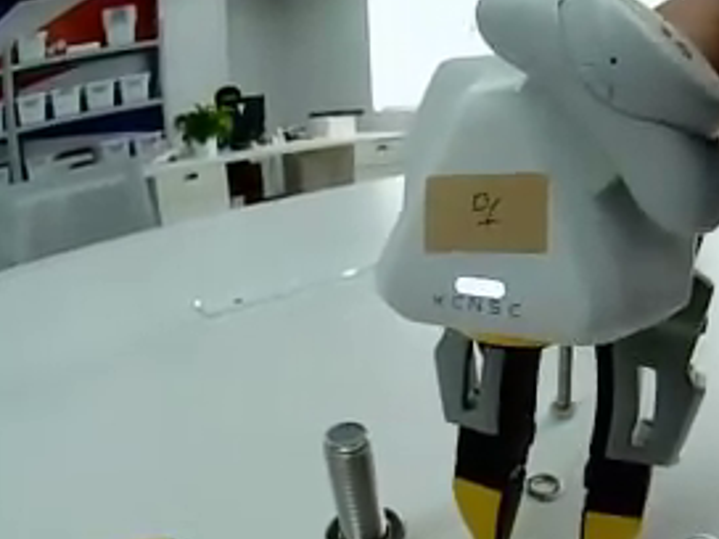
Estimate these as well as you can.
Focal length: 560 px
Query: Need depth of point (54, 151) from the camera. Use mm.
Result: 4728
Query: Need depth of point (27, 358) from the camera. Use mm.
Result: 500
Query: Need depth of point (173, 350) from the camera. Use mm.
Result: 482
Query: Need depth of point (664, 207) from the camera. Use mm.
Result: 83
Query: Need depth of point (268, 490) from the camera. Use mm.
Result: 281
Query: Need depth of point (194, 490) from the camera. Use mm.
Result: 285
